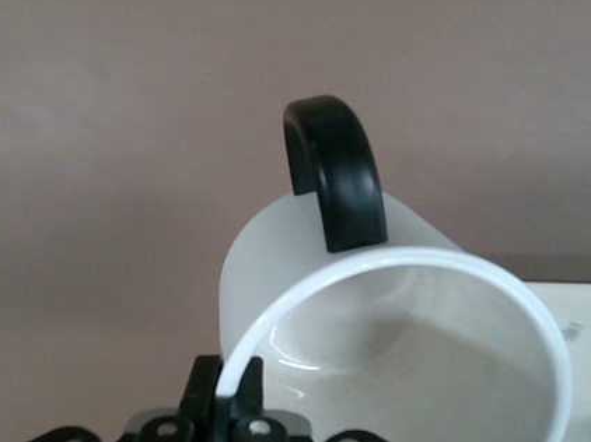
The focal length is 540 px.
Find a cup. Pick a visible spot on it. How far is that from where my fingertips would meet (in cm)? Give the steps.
Where the fingertips would meet: pixel (226, 406), depth ~ 16.4 cm
Cup: pixel (385, 332), depth ~ 21.3 cm
Ahead = object depth - fingertip depth = 21.3 - 16.4 = 4.9 cm
Right of the fingertips ~ 5.9 cm
Down from the fingertips ~ -1.1 cm
Total distance = sqrt(ahead**2 + right**2 + down**2) = sqrt(4.9**2 + 5.9**2 + (-1.1)**2) = 7.7 cm
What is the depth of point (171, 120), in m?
0.449
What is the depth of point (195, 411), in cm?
12.9
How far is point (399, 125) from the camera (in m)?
0.443
